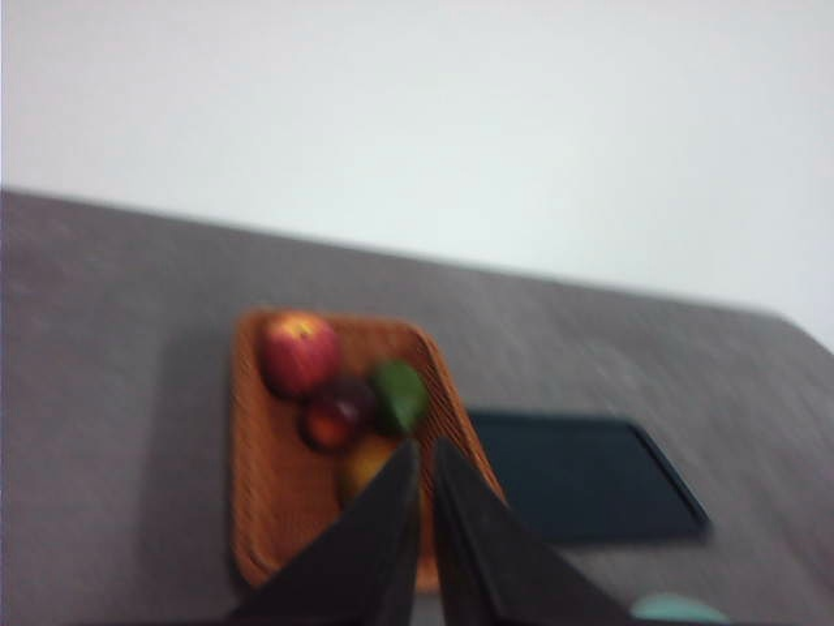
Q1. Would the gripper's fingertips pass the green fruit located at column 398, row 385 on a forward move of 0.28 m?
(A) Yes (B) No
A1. (B) No

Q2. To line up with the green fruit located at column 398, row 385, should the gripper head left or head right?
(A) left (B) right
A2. (A) left

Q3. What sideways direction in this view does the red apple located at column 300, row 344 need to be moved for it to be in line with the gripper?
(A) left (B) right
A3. (B) right

